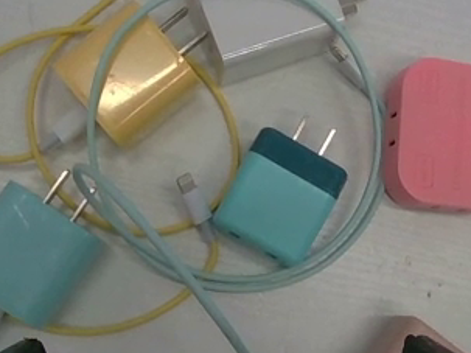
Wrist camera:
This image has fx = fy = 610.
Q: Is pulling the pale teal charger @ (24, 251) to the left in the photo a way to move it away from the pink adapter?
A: yes
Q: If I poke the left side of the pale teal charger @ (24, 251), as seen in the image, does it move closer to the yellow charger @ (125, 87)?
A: yes
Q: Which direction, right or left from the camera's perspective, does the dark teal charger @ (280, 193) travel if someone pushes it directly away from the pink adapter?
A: left
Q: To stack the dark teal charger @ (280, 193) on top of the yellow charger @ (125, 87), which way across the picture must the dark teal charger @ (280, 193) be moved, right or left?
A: left
